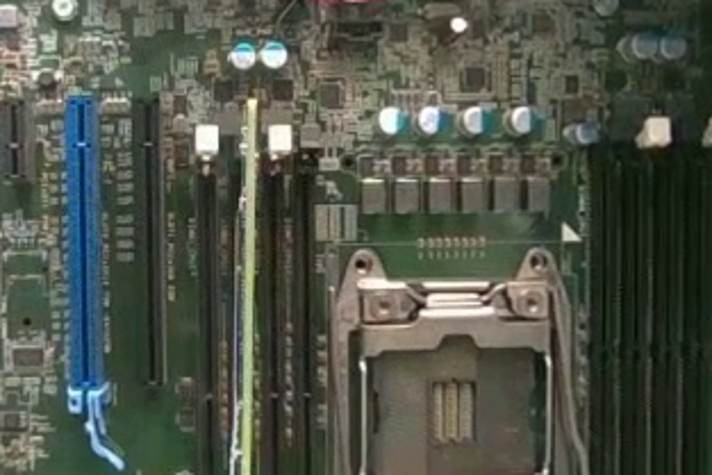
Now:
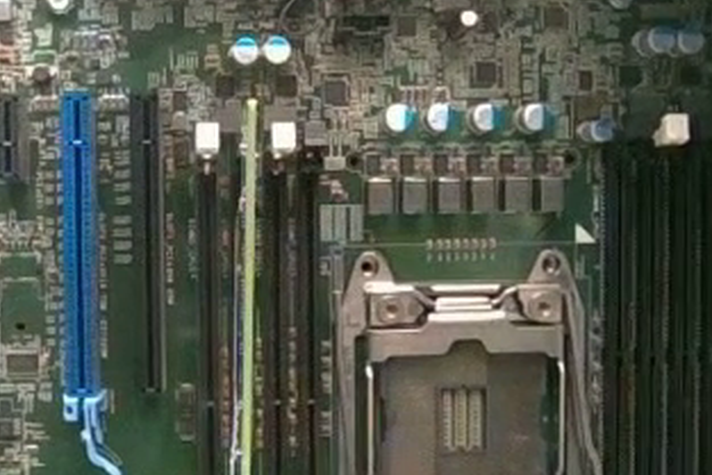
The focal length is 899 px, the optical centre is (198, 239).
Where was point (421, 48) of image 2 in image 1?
[413, 54]
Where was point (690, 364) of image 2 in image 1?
[673, 359]
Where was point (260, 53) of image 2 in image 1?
[258, 58]
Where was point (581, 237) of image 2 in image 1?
[567, 236]
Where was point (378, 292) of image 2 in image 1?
[371, 288]
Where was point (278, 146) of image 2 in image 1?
[275, 148]
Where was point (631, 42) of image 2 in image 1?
[616, 47]
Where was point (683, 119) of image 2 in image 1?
[665, 122]
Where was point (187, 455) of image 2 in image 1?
[187, 446]
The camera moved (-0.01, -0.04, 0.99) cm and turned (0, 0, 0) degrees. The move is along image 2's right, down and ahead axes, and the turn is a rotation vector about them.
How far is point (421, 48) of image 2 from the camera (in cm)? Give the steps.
Same point in image 1: (413, 54)
Lens distortion: small
Without the rotation = (413, 54) rotated by (0, 0, 0) degrees = (413, 54)
Parallax in x = 413 − 421 = -8 px, too small to triangulate
Depth by eye ≈ 27.2 cm
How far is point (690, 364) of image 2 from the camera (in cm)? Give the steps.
Same point in image 1: (673, 359)
Lens distortion: small
Without the rotation = (673, 359) rotated by (0, 0, 0) degrees = (673, 359)
Parallax in x = 673 − 690 = -17 px
Pixels from centre = 673 − 198 = 475 px
Depth = (focal length × move right − pixels from centre × move ahead) ÷ parallax = (899 × (-0.01) − 475 × 0.99) ÷ (-17) = (-8.99 − 470.25) ÷ (-17) = -479.24 ÷ (-17) = 28.2 cm
